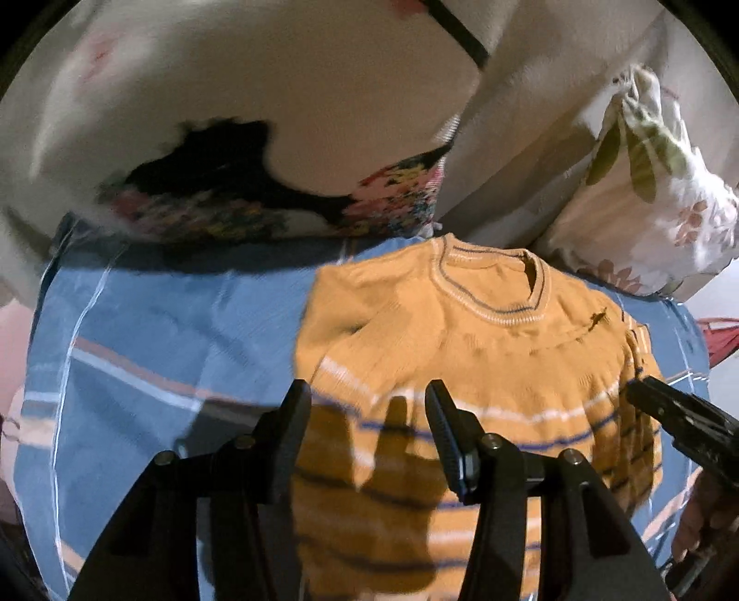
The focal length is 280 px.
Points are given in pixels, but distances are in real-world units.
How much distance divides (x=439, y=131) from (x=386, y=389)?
15.3cm

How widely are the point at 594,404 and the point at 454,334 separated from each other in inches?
5.20

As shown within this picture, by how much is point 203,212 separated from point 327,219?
0.294 feet

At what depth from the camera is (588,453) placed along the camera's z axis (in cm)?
14.3

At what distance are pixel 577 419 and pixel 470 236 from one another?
0.812ft

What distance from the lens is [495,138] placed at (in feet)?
0.64

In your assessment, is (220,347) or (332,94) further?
(220,347)

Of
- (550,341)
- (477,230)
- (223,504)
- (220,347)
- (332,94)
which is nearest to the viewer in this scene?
(223,504)

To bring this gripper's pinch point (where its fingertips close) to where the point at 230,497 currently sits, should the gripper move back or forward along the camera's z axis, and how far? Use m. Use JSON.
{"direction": "back", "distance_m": 0.079}

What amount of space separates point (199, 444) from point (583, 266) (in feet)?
1.43

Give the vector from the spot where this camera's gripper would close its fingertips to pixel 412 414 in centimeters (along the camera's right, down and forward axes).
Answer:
(2.5, 2.3, 1.9)

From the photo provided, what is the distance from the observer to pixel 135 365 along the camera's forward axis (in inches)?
5.95

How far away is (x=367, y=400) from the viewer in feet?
0.51

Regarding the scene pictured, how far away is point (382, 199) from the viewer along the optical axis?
0.620 ft

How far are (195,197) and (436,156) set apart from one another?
0.505ft

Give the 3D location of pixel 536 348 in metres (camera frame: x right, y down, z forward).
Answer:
(0.133, 0.029, 0.194)

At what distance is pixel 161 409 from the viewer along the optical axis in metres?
0.14

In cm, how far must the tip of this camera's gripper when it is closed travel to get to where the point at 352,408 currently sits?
2.8

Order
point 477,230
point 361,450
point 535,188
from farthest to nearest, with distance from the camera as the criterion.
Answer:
1. point 477,230
2. point 535,188
3. point 361,450

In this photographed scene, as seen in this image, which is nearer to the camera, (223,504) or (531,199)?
(223,504)

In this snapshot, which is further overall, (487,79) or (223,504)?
(487,79)

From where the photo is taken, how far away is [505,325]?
21.0 centimetres

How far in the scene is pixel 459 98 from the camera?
11.1 cm

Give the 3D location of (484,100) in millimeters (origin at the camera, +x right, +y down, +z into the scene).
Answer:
(93, -168, 167)

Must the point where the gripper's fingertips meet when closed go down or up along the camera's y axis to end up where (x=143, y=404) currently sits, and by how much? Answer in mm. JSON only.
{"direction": "down", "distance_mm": 29}

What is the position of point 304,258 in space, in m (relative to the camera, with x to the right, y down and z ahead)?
(-0.050, -0.042, 0.219)

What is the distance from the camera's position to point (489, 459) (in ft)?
0.21
